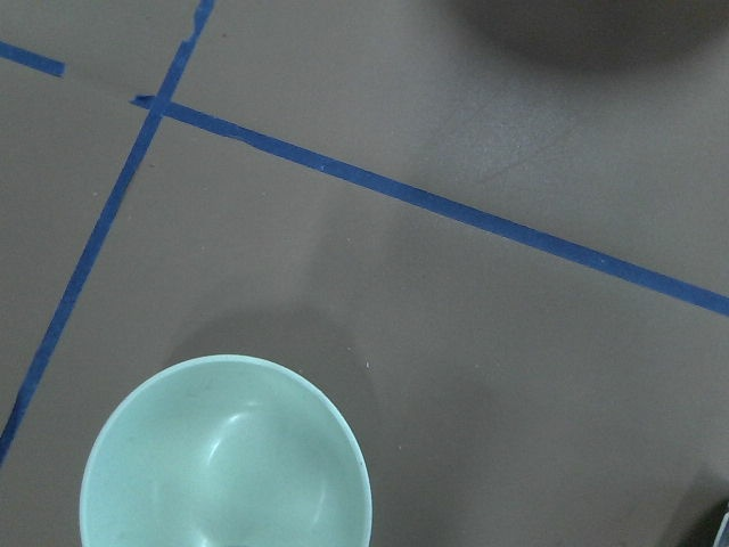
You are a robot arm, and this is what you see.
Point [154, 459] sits 27.1 cm from the camera.
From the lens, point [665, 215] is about 29.6 cm away.
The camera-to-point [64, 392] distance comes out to 30.7 cm.
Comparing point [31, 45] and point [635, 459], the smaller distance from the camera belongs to point [635, 459].
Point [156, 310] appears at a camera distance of 31.0 cm.
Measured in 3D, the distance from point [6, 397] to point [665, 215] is 39.5 cm.
